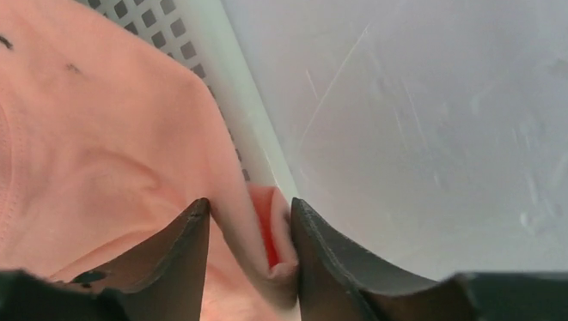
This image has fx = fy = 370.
<question>Please give distance of the basket wall near (174, 16) from the salmon-pink t-shirt near (80, 145).
1) 0.069 m
2) 0.042 m</question>
<answer>1</answer>
<question>Please give distance of pixel (169, 252) from pixel (111, 70).
1) 0.156 m
2) 0.097 m</question>
<answer>2</answer>
<question>Please give distance of pixel (392, 88) from pixel (18, 187).
1) 0.320 m
2) 0.141 m
3) 0.213 m</question>
<answer>2</answer>
<question>Please give distance of pixel (491, 71) from pixel (291, 254).
1) 0.441 m
2) 0.144 m
3) 0.083 m
4) 0.252 m</question>
<answer>3</answer>
